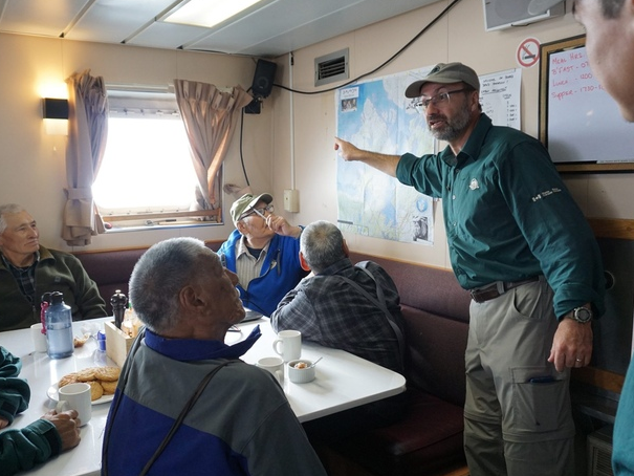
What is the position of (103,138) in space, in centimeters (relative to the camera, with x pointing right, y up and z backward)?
(-157, 73, -384)

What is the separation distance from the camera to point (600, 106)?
7.46ft

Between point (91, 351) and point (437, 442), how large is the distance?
1.49 meters

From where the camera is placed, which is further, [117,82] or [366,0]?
[117,82]

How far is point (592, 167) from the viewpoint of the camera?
233 centimetres

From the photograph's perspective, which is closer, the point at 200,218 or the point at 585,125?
the point at 585,125

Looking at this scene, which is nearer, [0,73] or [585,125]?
[585,125]

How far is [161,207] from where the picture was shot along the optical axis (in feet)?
14.4

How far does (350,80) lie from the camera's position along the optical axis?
3658 millimetres

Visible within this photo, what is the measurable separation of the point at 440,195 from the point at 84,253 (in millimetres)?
2619

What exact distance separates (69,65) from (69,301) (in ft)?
5.75

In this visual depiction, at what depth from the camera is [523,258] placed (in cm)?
207

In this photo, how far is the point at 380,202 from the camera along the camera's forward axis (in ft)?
11.5

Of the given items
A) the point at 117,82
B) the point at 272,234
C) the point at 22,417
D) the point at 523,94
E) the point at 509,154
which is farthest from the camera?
the point at 117,82

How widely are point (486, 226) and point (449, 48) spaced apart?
1304 mm

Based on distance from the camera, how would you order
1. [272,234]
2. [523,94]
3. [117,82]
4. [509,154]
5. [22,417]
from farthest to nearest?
[117,82] > [272,234] > [523,94] > [509,154] > [22,417]

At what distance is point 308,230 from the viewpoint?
241cm

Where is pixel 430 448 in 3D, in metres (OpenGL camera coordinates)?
(0.46, -0.85, -2.18)

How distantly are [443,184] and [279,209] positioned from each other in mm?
2315

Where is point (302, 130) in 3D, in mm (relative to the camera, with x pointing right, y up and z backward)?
(-120, 852, -4235)

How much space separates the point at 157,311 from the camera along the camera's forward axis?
4.03 feet

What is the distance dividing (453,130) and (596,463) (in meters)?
1.46

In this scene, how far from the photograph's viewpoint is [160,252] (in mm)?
1265
